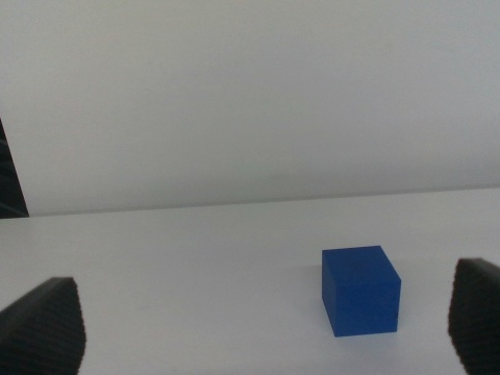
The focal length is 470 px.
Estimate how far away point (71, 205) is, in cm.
63.5
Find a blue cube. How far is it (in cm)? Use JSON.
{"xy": [360, 290], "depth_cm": 35.6}
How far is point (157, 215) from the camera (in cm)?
58.5
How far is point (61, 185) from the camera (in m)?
0.62
